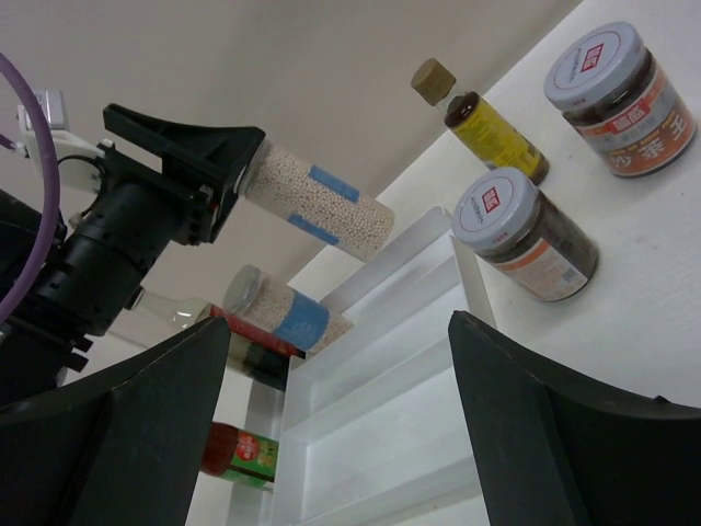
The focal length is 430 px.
The lateral shift required before the jaws line up with the jar near (609, 87) is 0.167m to the right.
The remaining forward travel before the fingers are even with the jar near (609, 87) is 0.175m.
